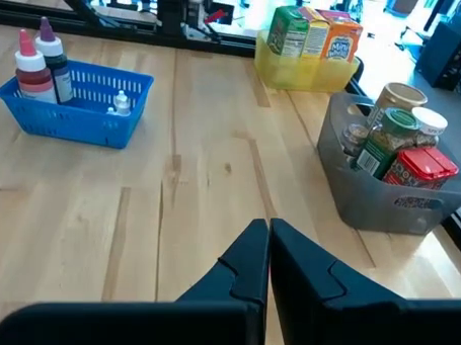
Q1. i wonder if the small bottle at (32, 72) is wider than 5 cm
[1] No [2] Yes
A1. [1]

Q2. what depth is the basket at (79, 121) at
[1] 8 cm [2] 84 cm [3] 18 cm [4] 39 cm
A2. [4]

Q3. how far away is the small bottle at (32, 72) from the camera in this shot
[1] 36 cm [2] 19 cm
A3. [1]

